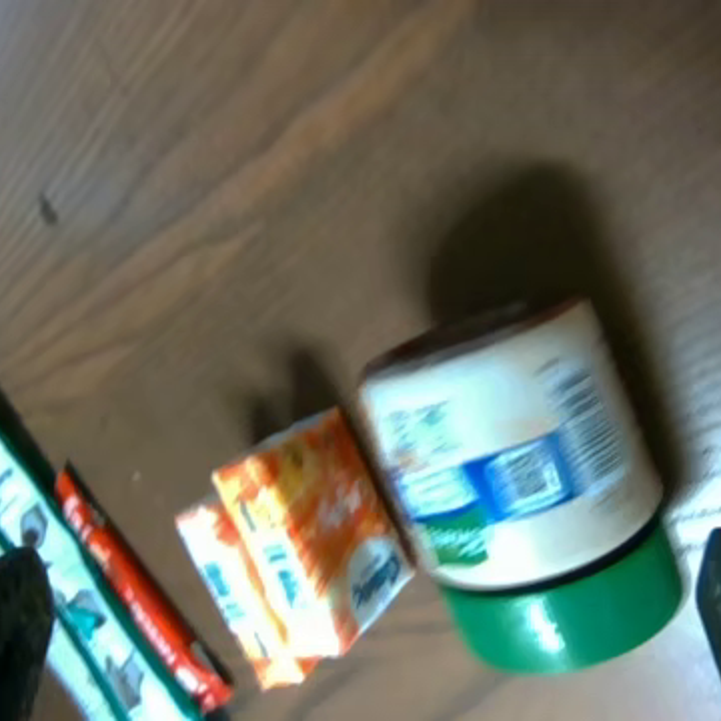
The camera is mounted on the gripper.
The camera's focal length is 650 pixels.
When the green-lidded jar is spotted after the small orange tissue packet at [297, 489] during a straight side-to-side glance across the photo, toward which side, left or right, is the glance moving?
right
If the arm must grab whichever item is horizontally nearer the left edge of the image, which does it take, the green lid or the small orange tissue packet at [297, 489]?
the small orange tissue packet
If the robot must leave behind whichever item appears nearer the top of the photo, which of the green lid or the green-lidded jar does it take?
the green lid
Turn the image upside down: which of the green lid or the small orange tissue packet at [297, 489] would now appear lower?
the small orange tissue packet
